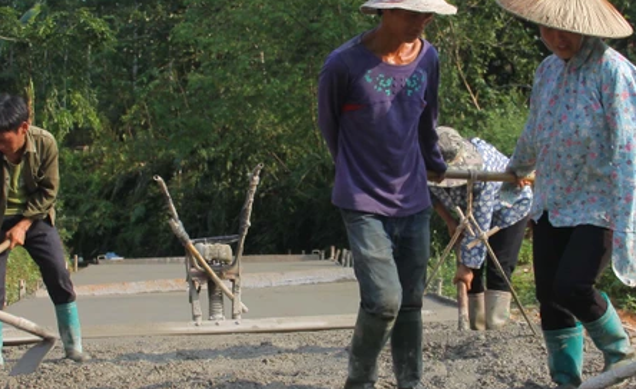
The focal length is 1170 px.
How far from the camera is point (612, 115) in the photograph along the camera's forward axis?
4.11 metres

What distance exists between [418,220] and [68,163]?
17.9 m

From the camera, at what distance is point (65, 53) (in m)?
19.0

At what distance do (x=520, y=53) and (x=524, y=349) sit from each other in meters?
14.2

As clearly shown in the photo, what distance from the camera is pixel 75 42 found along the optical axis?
1893 cm

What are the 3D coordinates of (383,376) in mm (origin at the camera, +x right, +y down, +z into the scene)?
(290, 812, 5219)

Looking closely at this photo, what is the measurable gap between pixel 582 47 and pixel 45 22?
590 inches

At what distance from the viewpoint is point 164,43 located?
75.0 feet

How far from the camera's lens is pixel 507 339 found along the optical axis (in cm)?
614

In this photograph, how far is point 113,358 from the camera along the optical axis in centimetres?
625

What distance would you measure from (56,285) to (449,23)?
41.2ft

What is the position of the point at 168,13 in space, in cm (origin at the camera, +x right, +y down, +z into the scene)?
(-296, -359, 2335)

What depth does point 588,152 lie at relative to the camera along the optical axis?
4.17 m

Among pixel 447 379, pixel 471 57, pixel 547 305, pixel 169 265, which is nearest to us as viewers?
pixel 547 305

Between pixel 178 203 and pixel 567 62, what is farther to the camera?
pixel 178 203

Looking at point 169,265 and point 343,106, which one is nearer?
point 343,106

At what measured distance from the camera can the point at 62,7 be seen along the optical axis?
24.2m

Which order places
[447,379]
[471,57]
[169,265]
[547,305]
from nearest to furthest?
1. [547,305]
2. [447,379]
3. [169,265]
4. [471,57]

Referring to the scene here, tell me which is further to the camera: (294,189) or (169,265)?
(294,189)

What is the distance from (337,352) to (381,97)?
2.32 meters

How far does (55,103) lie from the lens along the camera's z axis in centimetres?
1919

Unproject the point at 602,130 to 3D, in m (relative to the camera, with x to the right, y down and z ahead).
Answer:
(1.01, -0.23, 4.16)

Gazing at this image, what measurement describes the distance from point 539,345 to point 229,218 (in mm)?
14190
